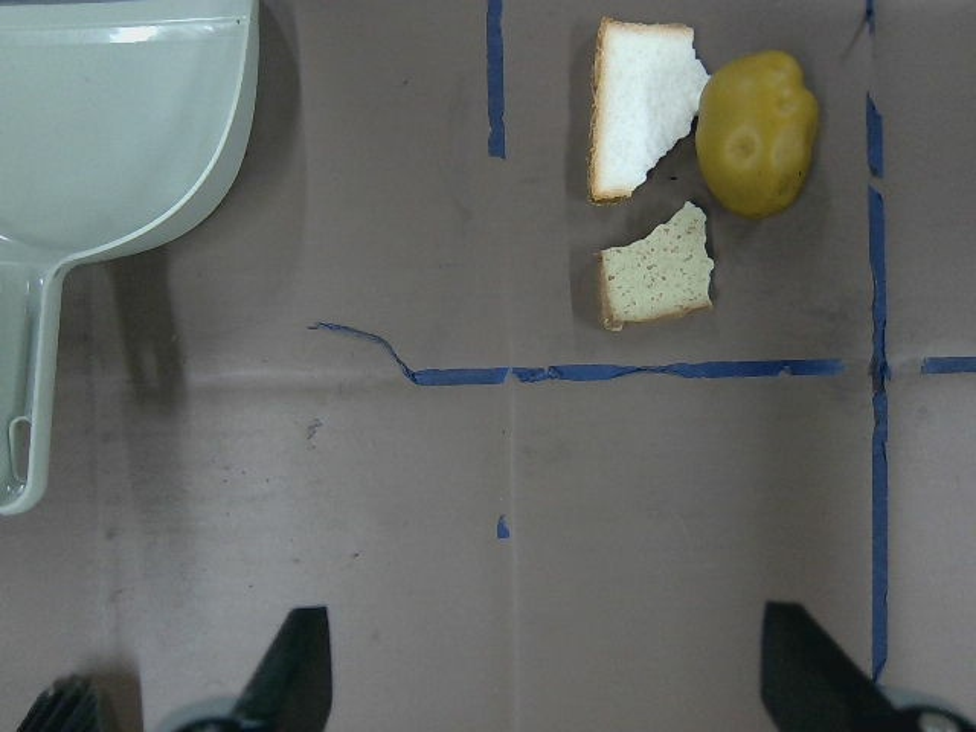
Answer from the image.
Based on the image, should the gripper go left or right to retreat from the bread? left
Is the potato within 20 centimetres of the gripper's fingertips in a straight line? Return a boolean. false
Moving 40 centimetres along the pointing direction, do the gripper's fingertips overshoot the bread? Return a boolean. true
